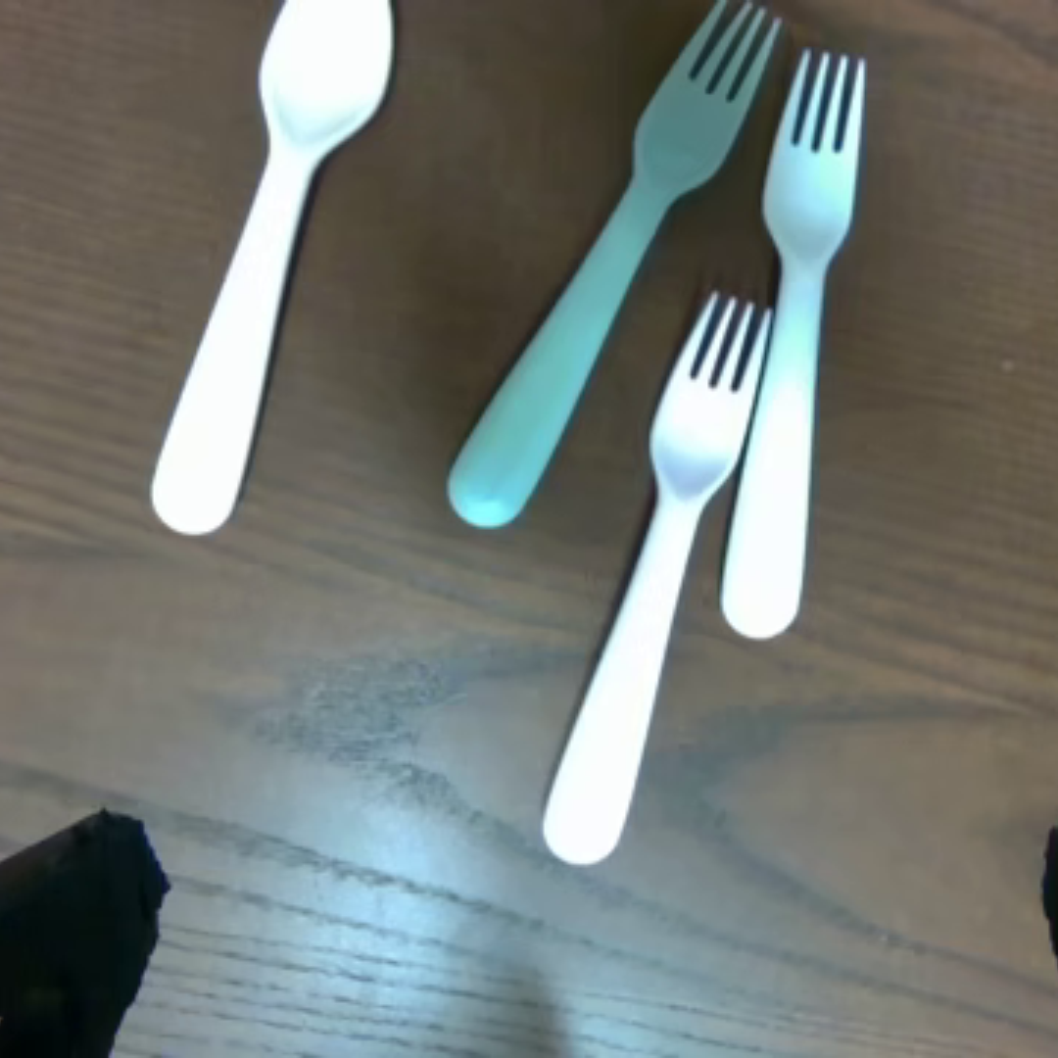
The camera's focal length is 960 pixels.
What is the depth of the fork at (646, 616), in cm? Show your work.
Real size: about 16.4 cm
Endpoints: (577, 861), (736, 301)
Size in the image = sqrt((736 - 577)^2 + (861 - 301)^2) = 582 px
Depth = focal length * real size / size in the image = 960 * 16.4 / 582 = 27.1 cm
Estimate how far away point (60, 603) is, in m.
0.259
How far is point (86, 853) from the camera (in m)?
0.085
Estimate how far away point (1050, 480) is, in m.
0.278
